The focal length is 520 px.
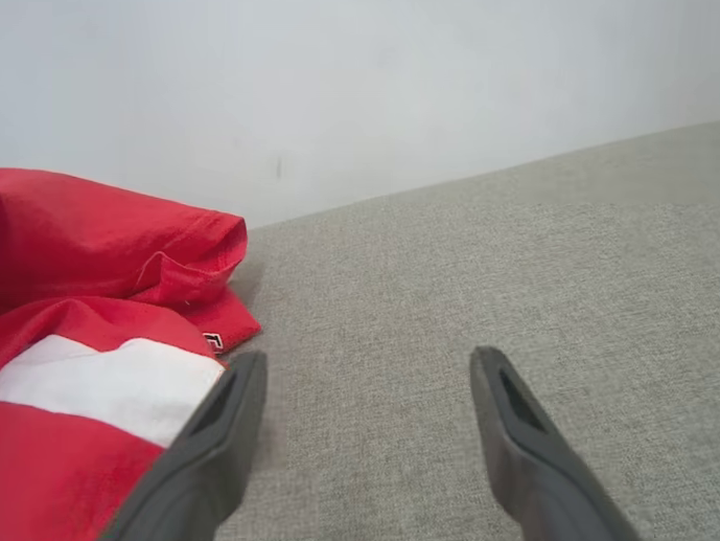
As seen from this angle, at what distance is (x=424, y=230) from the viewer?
0.33 meters

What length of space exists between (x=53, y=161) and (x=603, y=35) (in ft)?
1.84

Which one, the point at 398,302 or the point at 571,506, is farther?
the point at 398,302

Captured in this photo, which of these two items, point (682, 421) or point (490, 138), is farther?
point (490, 138)

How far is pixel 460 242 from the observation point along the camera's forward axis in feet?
0.99

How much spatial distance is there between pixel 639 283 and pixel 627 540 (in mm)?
196

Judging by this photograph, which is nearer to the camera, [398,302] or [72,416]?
[72,416]

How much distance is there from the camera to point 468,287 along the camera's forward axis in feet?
0.84

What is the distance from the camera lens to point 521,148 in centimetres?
54.4

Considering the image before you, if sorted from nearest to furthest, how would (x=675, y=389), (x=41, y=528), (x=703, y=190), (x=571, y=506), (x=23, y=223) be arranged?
(x=571, y=506) < (x=41, y=528) < (x=675, y=389) < (x=23, y=223) < (x=703, y=190)

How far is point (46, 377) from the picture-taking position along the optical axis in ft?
0.66

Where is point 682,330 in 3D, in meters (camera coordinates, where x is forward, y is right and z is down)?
(0.201, 0.132, 0.024)

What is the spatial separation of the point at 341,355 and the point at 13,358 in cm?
13.9

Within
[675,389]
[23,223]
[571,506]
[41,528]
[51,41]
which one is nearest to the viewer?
[571,506]

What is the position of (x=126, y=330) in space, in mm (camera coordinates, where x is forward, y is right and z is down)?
(217, -97, 25)

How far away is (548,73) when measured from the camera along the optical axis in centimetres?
50.9

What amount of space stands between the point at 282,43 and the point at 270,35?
0.043ft

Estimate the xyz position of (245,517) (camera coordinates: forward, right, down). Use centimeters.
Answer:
(17.5, -4.0, 8.6)

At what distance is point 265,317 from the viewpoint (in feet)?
0.91

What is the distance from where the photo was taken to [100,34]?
0.49 m

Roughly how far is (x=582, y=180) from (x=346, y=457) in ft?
0.84

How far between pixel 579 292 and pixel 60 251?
0.24 meters

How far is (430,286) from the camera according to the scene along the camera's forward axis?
0.27m
